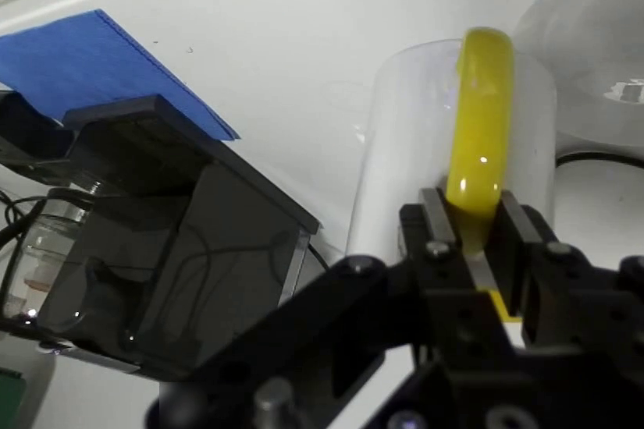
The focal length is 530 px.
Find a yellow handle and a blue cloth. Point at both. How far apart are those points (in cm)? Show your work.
Yellow handle: pixel (485, 65), depth ≈ 16.2 cm
Blue cloth: pixel (72, 62), depth ≈ 53.0 cm
Gap across the image ≈ 33.0 cm
Depth gap = 53.0 - 16.2 = 36.8 cm
Straight-line distance = √(gap across the image² + depth gap²) = √(33.0² + 36.8²) = 49.4 cm
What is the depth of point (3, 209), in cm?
108.0
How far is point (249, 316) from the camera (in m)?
0.64
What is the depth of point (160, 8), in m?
0.43
